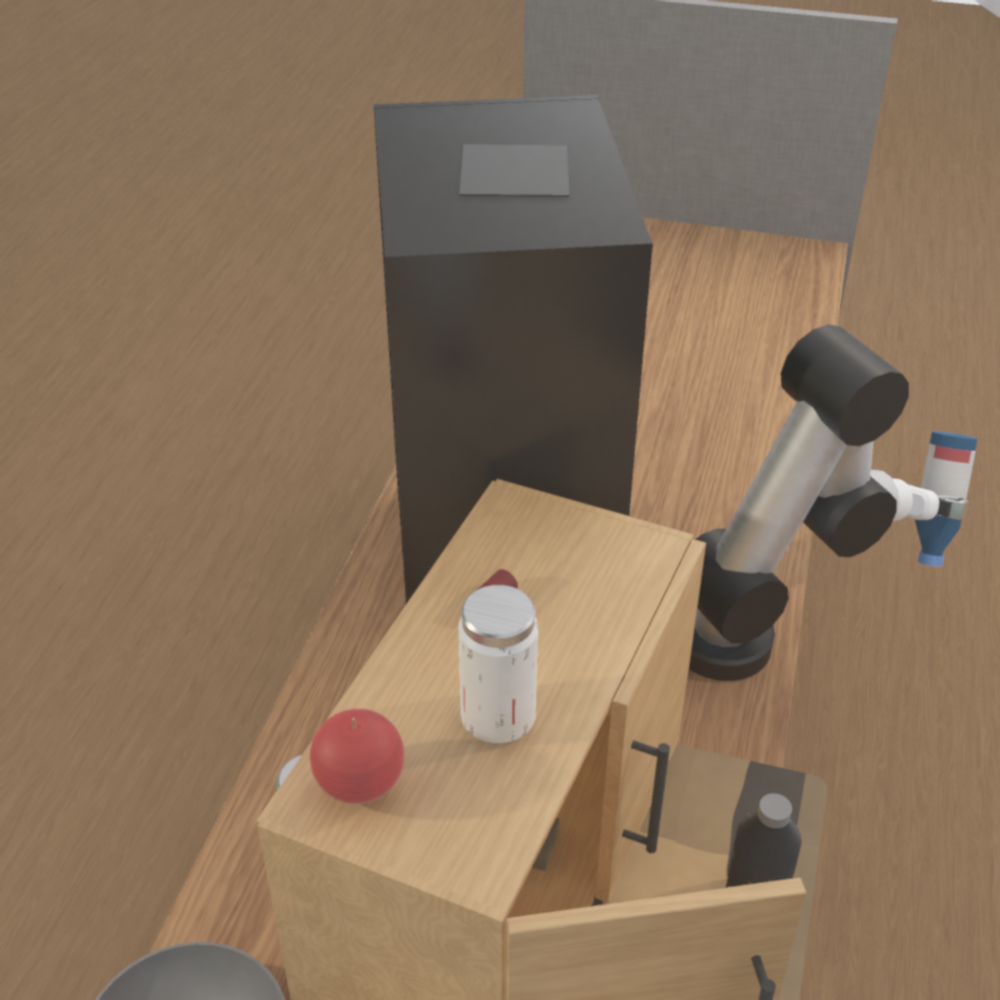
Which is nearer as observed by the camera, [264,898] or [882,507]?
[264,898]

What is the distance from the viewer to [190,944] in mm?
1272

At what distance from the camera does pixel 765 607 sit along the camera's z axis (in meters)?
1.534

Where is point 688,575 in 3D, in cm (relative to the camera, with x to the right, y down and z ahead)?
(18.0, 7.2, 128.3)

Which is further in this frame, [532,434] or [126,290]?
[126,290]

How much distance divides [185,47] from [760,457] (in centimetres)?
341.1

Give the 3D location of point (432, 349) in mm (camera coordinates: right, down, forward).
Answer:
(-65, -145, 1297)

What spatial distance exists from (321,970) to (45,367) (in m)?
2.305

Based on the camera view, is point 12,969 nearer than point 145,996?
No

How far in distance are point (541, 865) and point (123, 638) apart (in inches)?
53.36

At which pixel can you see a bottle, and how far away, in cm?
[765,844], 126.6 cm

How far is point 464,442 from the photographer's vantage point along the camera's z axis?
1.375 metres

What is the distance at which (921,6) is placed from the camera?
4910 mm

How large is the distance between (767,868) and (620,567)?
31.7 centimetres

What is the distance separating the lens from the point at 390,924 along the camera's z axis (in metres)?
1.073

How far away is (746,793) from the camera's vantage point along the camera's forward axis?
4.800 feet

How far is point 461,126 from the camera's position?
1433 millimetres

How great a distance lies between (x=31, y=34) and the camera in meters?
4.694
